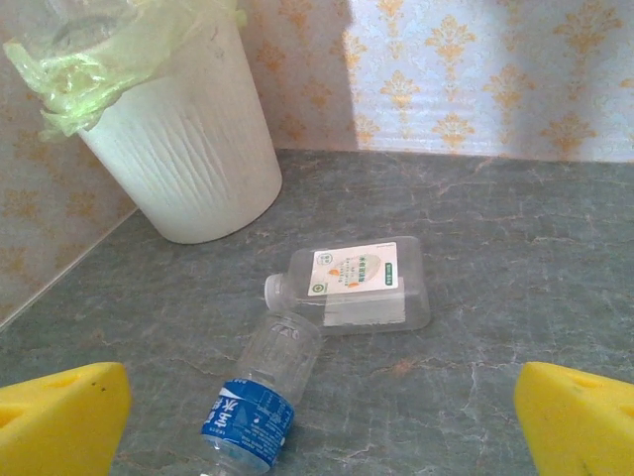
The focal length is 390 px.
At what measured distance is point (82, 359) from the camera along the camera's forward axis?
459 millimetres

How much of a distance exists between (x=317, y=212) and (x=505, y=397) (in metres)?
0.329

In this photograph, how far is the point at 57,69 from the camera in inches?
15.10

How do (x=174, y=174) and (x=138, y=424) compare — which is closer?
(x=138, y=424)

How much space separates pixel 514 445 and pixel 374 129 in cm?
46.6

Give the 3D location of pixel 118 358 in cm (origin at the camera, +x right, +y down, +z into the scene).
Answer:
(-23.5, 14.3, 44.5)

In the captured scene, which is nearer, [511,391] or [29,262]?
[511,391]

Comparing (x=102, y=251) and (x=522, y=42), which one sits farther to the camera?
(x=102, y=251)

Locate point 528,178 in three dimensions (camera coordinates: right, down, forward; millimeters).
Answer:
(265, -72, 491)

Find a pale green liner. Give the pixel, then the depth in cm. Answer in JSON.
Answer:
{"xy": [130, 51], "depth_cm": 37.8}

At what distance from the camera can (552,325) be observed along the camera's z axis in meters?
0.341

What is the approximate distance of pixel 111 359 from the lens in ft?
1.465

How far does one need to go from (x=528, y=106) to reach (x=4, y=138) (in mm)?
754

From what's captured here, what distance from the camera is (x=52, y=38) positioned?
0.364 meters

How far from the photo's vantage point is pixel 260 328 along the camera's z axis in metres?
0.354

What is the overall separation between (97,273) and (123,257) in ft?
0.139

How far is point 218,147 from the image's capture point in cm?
48.6

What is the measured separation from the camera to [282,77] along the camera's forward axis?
63.6 centimetres
